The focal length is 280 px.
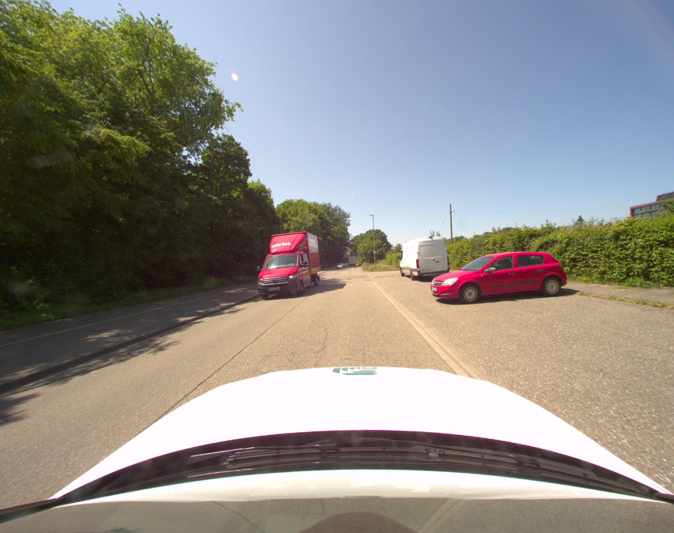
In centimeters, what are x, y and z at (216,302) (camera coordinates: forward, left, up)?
(1239, 521, -155)

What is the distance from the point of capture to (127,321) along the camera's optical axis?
344 inches

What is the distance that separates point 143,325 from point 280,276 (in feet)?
19.6

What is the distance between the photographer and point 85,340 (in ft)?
21.7

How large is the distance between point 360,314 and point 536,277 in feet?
18.6

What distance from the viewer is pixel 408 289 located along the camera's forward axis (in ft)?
42.8

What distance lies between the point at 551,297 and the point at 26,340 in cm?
1369

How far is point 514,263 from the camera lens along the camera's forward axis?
8418 millimetres

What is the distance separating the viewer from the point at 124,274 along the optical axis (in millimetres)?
12847

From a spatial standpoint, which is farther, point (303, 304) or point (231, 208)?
point (231, 208)

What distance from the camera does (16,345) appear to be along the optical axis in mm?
6394

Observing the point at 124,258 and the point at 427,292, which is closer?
the point at 427,292

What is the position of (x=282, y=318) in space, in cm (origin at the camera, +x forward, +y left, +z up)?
(773, 148, -140)

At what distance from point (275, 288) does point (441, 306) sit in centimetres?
790

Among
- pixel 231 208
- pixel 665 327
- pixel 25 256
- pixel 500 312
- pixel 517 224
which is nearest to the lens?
pixel 665 327

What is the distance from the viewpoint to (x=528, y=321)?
5.64 m

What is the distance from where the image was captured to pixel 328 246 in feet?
254

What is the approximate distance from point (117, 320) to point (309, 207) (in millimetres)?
70750

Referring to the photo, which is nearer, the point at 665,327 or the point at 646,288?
the point at 665,327

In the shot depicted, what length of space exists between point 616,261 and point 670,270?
58.6 inches

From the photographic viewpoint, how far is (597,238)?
9.16 m

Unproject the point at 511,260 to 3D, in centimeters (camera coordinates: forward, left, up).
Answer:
(848, -555, 20)

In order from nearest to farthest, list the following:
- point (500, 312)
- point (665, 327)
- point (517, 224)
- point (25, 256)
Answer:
point (665, 327), point (500, 312), point (25, 256), point (517, 224)
